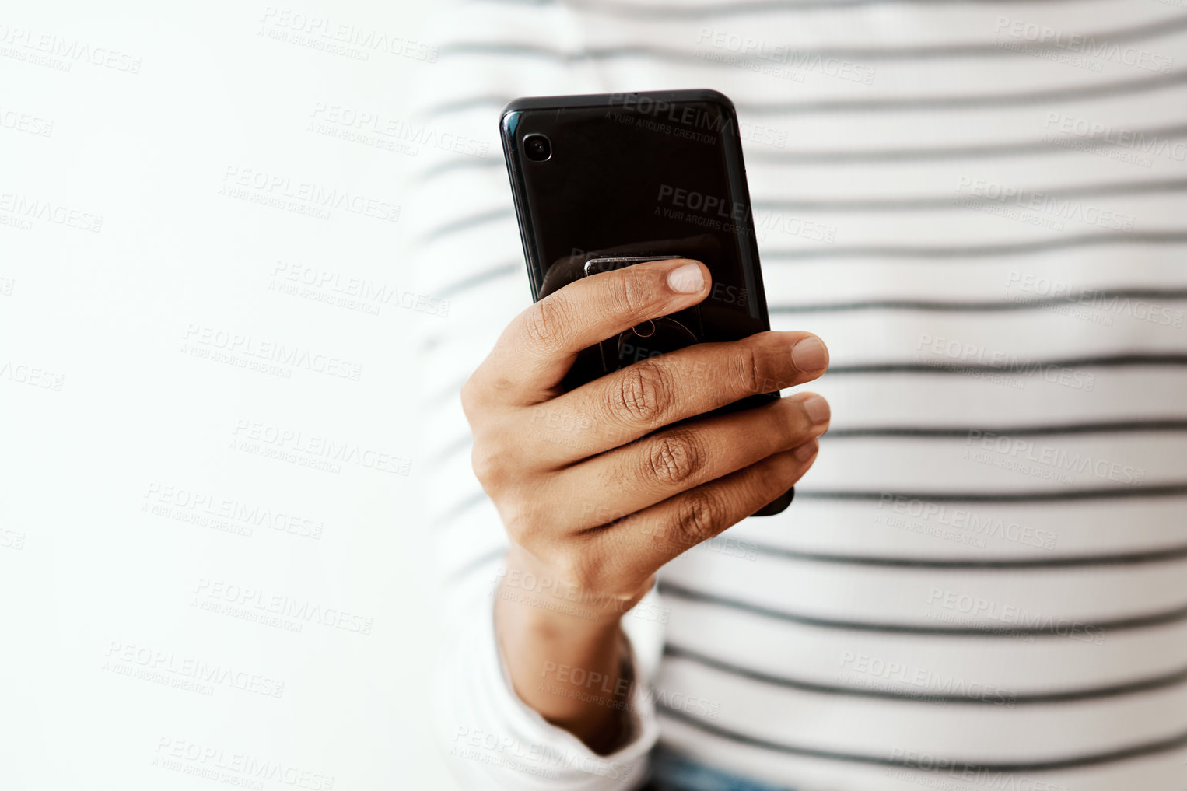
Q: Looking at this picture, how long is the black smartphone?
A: Roughly 14.2 cm
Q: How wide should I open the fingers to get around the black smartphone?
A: Roughly 7.7 cm
